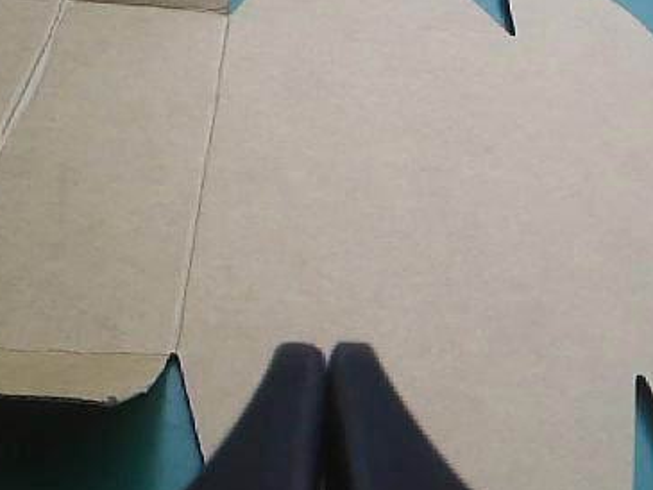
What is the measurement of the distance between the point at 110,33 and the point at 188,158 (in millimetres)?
105

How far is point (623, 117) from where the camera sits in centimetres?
47.6

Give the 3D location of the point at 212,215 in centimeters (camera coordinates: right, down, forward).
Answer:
(-5.1, -1.3, 38.9)

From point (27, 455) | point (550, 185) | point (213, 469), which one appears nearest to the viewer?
point (213, 469)

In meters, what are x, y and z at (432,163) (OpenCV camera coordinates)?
(0.052, -0.040, 0.431)

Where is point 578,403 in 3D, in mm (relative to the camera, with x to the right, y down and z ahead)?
(92, 58, 332)

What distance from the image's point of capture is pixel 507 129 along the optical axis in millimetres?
452

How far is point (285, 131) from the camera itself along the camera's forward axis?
0.44 meters

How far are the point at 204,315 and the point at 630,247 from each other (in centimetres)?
19.5

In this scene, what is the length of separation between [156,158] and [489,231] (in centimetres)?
15.5

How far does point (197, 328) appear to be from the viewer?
331mm

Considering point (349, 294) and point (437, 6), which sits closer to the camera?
point (349, 294)

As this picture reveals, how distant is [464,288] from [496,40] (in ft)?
0.70

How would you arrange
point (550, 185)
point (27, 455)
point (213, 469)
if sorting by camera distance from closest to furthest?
point (213, 469), point (27, 455), point (550, 185)

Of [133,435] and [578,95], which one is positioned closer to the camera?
[133,435]

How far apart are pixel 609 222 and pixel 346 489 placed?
34.8 centimetres

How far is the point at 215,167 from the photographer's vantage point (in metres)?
0.41

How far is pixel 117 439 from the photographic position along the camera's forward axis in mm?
303

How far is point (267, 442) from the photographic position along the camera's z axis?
0.304 feet

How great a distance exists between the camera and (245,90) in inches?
18.13

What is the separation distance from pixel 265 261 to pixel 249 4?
22.2 centimetres

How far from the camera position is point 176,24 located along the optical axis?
1.596ft

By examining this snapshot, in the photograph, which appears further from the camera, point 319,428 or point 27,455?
point 27,455
